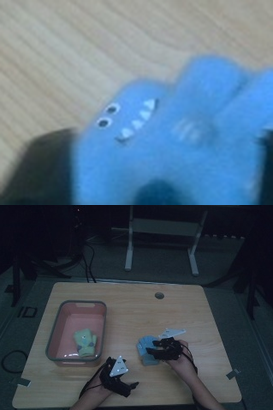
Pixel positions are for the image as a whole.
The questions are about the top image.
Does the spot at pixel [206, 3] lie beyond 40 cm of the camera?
No
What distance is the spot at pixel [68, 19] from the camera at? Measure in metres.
Around 0.204 m
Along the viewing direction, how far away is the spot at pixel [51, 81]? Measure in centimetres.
Around 18.5 cm
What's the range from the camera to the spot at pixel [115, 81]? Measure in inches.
Around 7.2 in
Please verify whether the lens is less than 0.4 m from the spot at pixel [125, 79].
Yes
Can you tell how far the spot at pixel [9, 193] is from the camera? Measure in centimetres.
Around 7.4 cm
